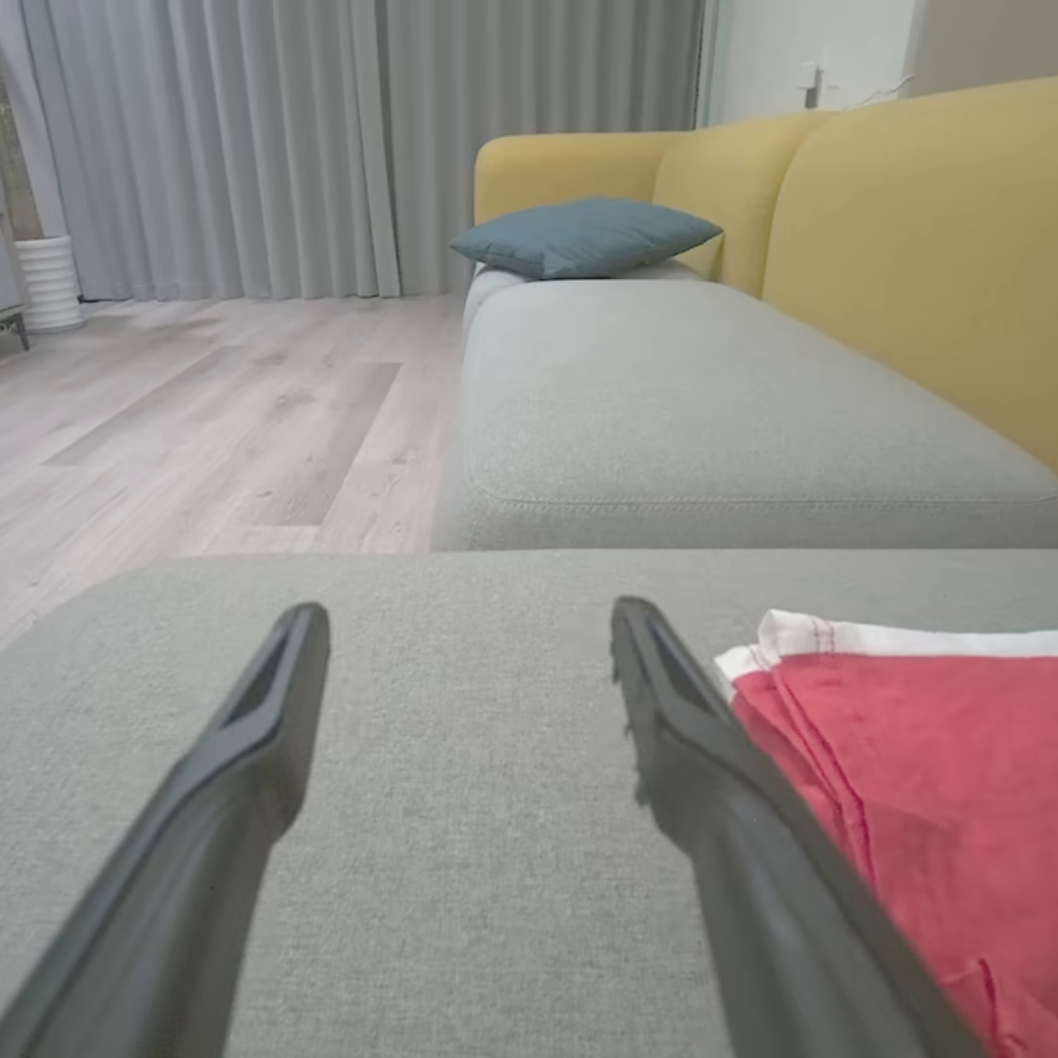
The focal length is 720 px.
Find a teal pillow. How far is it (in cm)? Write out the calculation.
Pixel: (592, 237)
Edge pixels: (451, 246), (720, 229)
Apparent span = √((720 − 451)² + (246 − 229)²) = 270 px
Physical span ≈ 64.5 cm
Distance from the camera = focal length × physical span / apparent span = 720 × 64.5 / 270 = 172.0 cm
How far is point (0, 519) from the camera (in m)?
1.377
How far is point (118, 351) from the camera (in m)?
2.669
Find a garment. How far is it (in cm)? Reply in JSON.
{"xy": [1044, 810], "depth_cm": 18.0}
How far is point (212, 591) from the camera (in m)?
0.424
